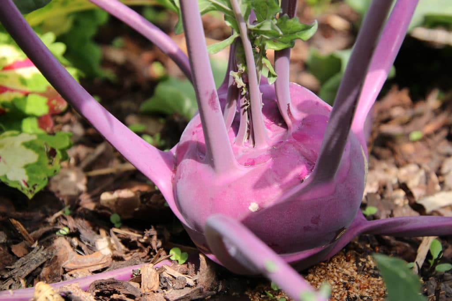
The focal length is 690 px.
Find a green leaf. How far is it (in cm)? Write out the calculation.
Pixel: (179, 94)
Opposite edges: (142, 112), (226, 66)
Size in the image = √((226 - 142)² + (112 - 66)²) = 96 px
Physical size ≈ 6.0 cm
Depth = focal length × physical size / size in the image = 690 × 6.0 / 96 = 43.1 cm
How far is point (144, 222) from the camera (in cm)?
35.3
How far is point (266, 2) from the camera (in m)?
0.270
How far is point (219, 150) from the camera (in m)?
0.276
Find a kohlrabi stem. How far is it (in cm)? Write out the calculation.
Pixel: (231, 90)
Opposite edges: (228, 130), (234, 41)
Size in the image = √((234 - 228)² + (130 - 41)²) = 89 px
Physical size ≈ 3.7 cm
Depth = focal length × physical size / size in the image = 690 × 3.7 / 89 = 28.7 cm
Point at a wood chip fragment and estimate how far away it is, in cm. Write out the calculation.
Pixel: (422, 252)
Opposite edges: (414, 273), (430, 236)
Size in the image = √((430 - 414)² + (273 - 236)²) = 40 px
Physical size ≈ 1.9 cm
Depth = focal length × physical size / size in the image = 690 × 1.9 / 40 = 32.8 cm
